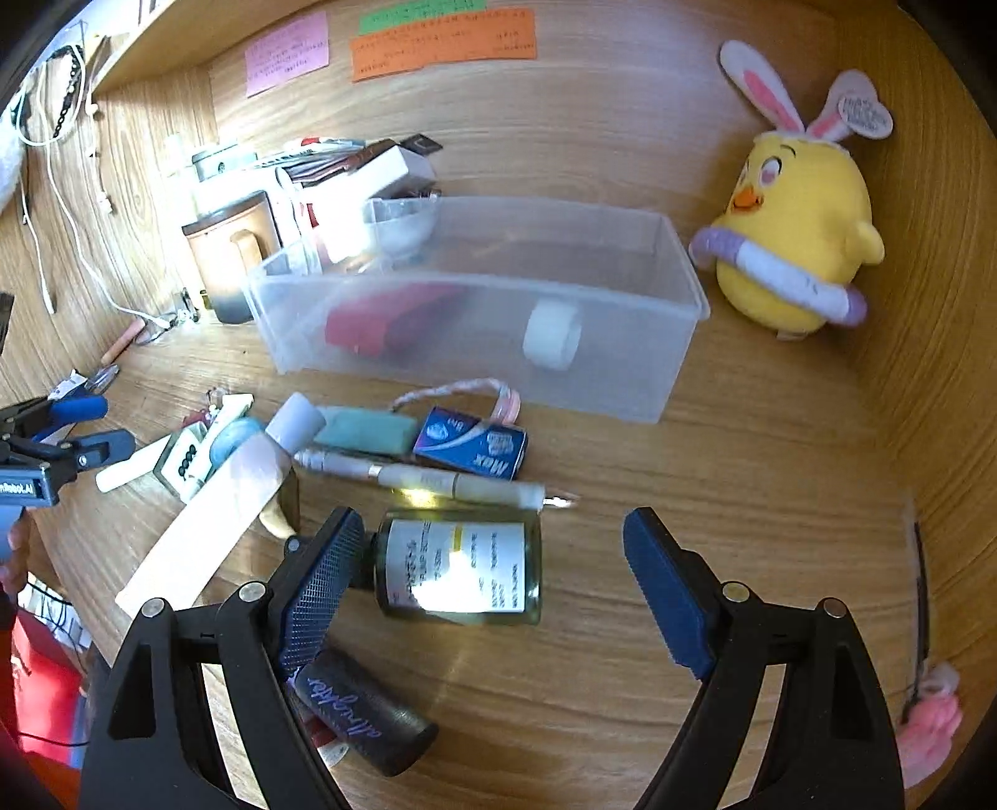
Q: i wonder if the white roll is wider than 1 centimetre
True or false?
A: True
Q: whats closer to the camera the white tube at <211, 530> or the yellow plush chick
A: The white tube
Q: how far apart the black tube at <368, 711> and the blue box at <473, 442>
Report lengths in cm. A rough figure will do.
A: Approx. 12 centimetres
Q: Which one is deeper in the image, the black tube at <368, 711> or the white roll?
A: The white roll
Q: Give me the depth of the pen. Report lengths in cm. A rough figure will do.
A: Approx. 16 centimetres
